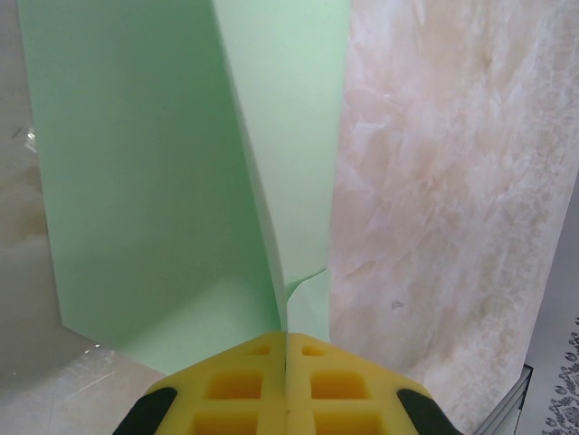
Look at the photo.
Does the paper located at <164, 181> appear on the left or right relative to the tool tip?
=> left
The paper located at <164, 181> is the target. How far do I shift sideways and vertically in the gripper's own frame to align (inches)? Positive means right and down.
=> [-1.3, -1.6]
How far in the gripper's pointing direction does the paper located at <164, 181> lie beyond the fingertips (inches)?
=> 0.7
